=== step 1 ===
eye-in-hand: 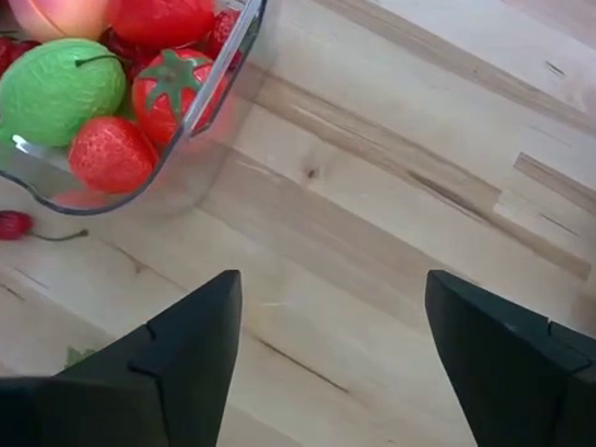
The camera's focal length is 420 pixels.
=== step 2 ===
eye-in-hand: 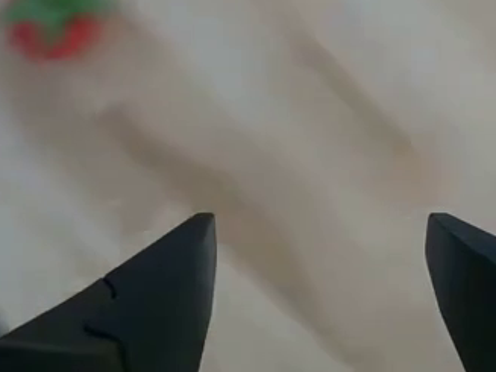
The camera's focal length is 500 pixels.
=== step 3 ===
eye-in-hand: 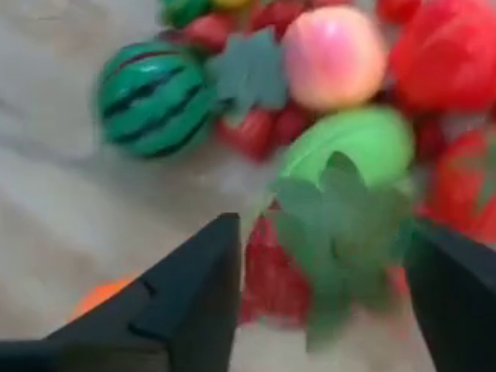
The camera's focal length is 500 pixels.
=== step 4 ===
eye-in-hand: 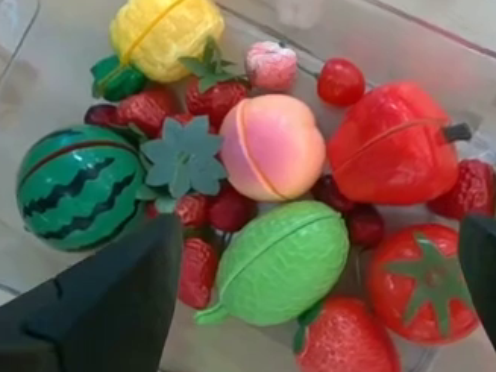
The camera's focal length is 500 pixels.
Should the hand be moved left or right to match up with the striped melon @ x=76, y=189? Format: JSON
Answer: {"answer": "left"}
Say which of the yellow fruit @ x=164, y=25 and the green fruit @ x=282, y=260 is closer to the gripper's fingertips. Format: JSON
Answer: {"answer": "green fruit"}
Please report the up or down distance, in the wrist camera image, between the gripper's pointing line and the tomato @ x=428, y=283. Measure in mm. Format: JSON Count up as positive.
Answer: {"up_mm": -72}
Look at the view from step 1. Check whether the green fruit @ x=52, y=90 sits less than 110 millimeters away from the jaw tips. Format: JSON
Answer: {"answer": false}
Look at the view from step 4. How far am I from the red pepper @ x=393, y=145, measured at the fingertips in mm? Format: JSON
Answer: {"answer_mm": 118}
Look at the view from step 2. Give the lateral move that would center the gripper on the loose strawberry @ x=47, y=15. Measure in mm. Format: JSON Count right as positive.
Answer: {"right_mm": -94}
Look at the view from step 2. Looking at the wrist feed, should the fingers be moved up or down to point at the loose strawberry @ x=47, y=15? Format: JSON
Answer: {"answer": "up"}
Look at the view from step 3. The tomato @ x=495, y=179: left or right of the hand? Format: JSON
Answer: {"answer": "right"}
